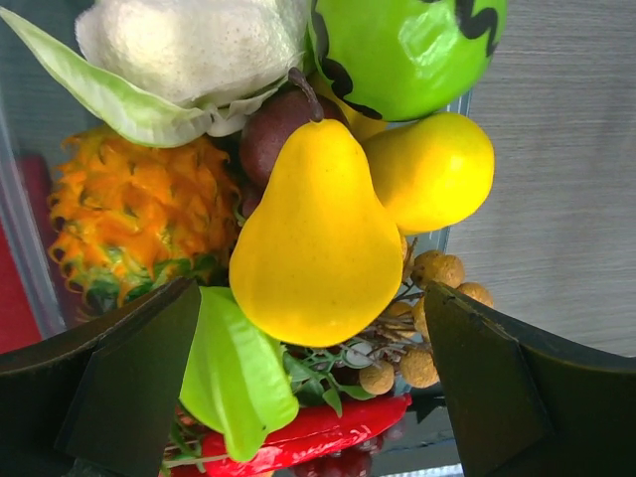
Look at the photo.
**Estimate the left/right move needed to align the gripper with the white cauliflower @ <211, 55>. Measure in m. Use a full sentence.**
Measured left/right from the fingertips, the white cauliflower @ <211, 55> sits 0.040 meters to the left.

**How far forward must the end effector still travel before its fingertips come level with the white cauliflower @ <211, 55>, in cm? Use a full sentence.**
Ignoring sideways offset, the white cauliflower @ <211, 55> is ahead of the fingertips along the gripper's axis by 7.7 centimeters.

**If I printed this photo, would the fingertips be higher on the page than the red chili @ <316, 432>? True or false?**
True.

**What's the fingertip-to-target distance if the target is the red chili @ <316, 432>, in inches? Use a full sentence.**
The gap between the jaw tips and the red chili @ <316, 432> is about 4.9 inches.

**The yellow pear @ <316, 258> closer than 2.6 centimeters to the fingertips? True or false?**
True.

